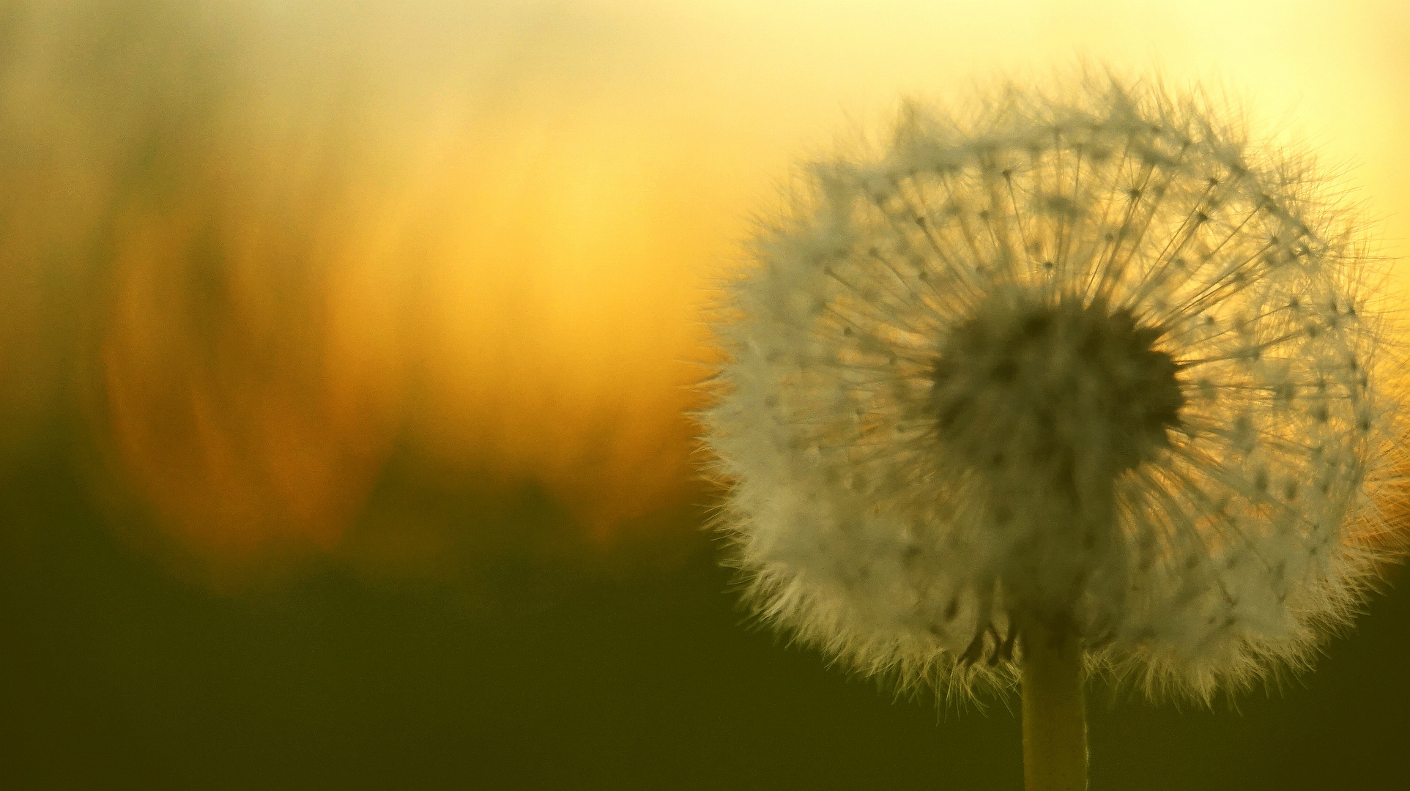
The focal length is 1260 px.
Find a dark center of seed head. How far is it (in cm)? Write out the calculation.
Pixel: (1053, 391)
Edge pixels: (935, 382), (1184, 396)
Size in the image = √((1184 − 935)² + (396 − 382)²) = 249 px
Actual size ≈ 1.5 cm
Distance from the camera = focal length × actual size / size in the image = 1260 × 1.5 / 249 = 7.6 cm
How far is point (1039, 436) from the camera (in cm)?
7.5
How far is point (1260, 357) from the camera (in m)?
0.08
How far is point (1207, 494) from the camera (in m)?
0.08
